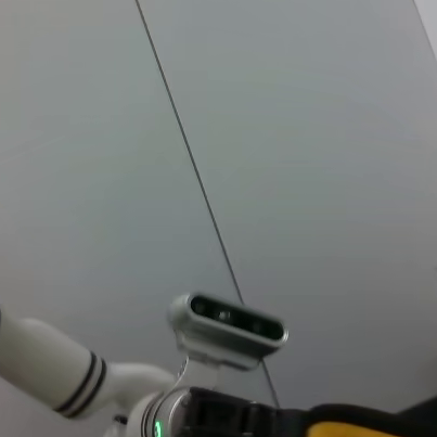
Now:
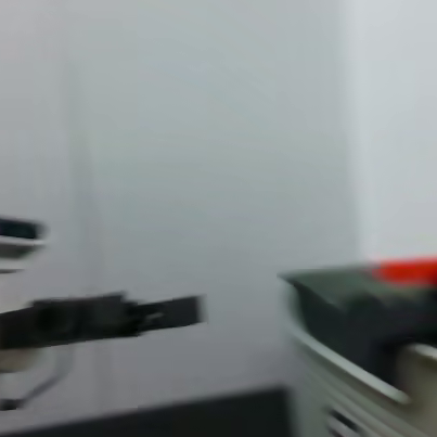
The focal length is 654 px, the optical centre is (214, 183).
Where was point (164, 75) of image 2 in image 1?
[247, 118]
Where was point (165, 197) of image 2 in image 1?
[283, 229]
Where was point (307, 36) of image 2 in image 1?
[365, 42]
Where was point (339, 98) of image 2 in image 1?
[415, 88]
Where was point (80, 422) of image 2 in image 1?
out of view
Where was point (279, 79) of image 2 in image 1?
[352, 89]
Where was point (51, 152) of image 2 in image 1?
[169, 217]
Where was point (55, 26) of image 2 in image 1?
[141, 105]
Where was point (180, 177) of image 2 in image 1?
[291, 206]
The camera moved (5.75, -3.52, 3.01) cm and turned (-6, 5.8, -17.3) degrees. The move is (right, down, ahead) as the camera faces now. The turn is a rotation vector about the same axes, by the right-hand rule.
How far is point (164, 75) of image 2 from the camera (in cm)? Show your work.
In image 1: (247, 118)
Lens distortion: small
With the camera's turn undone = (247, 118) rotated by (6, -5.8, 17.3) degrees = (210, 52)
Parallax in x = 210 - 164 = 46 px
Pixels from centre = 210 - 214 = -4 px
Depth = (focal length · move right - pixels from centre · move ahead) / parallax = (654 · 5.75 - (-4) · 3.01) / 46 = (3760.5 - (-12.04)) / 46 = 3772.54 / 46 = 82.0 cm
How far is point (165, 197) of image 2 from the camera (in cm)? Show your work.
In image 1: (283, 229)
Lens distortion: small
With the camera's turn undone = (283, 229) rotated by (6, -5.8, 17.3) degrees = (211, 170)
Parallax in x = 211 - 165 = 46 px
Pixels from centre = 211 - 214 = -3 px
Depth = (focal length · move right - pixels from centre · move ahead) / parallax = (654 · 5.75 - (-3) · 3.01) / 46 = (3760.5 - (-9.03)) / 46 = 3769.53 / 46 = 81.9 cm
